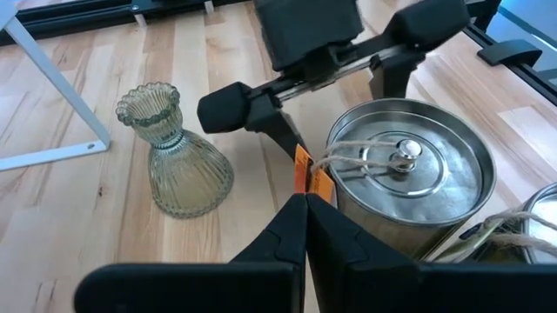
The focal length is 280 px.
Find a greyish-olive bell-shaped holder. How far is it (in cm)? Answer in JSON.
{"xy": [175, 151], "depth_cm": 20.7}
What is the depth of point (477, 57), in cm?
33.0
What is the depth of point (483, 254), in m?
0.12
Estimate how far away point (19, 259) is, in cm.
22.3
